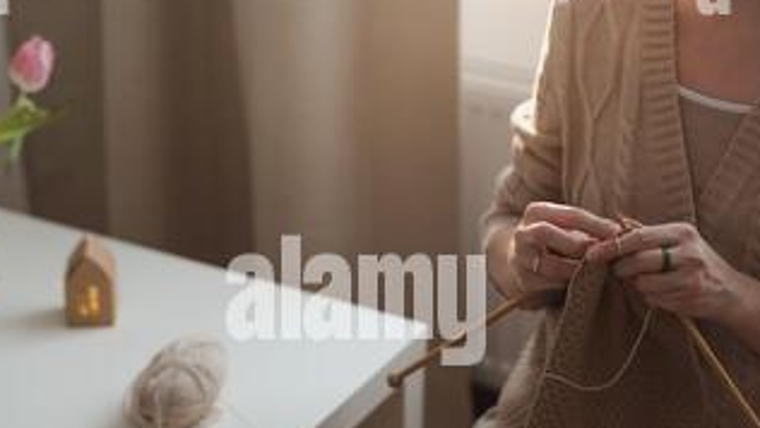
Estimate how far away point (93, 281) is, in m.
1.596
